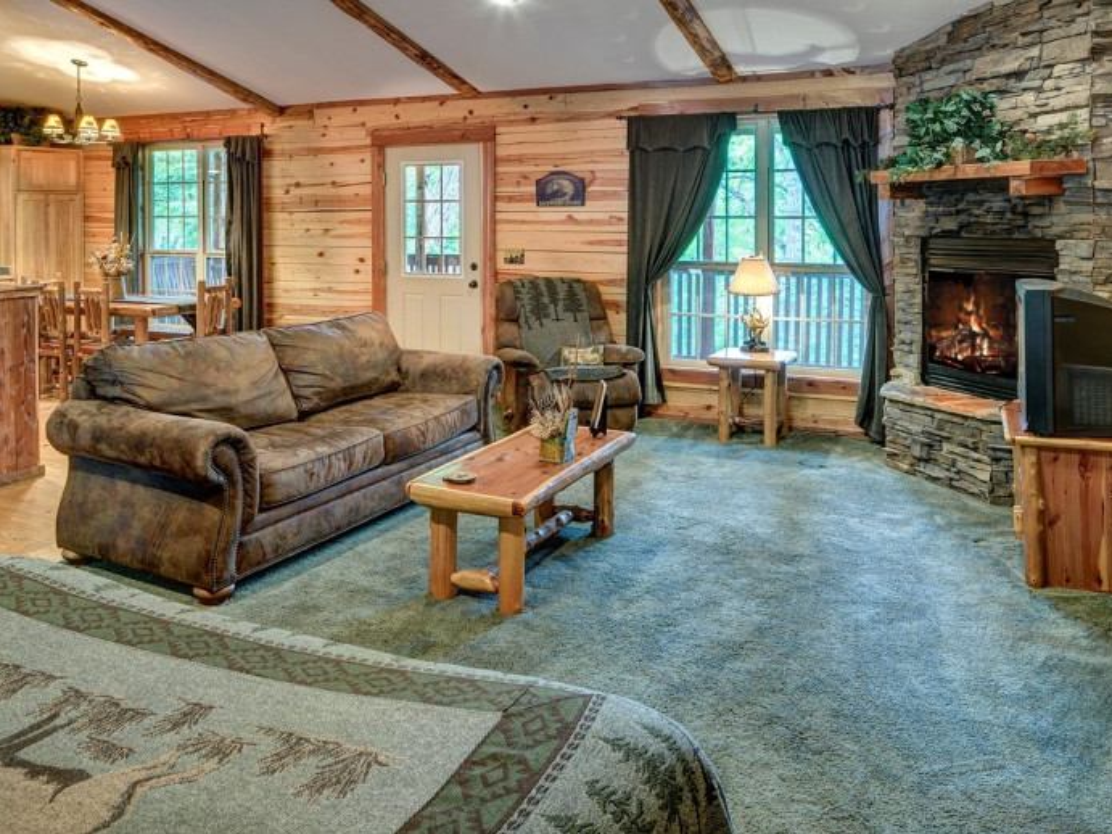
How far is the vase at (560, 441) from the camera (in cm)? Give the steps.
Edges: (571, 408), (565, 463)
Physical span: about 21.3 cm
Span in the image = sqrt((571 - 565)^2 + (463 - 408)^2) = 55 px
Focal length: about 1050 px
Distance = focal length * physical span / span in the image = 1050 * 21.3 / 55 = 406.6 cm
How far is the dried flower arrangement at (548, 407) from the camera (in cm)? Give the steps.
Edges: (551, 382), (551, 439)
Physical span: about 22.3 cm
Span in the image = 439 - 382 = 57 px
Distance = focal length * physical span / span in the image = 1050 * 22.3 / 57 = 410.8 cm
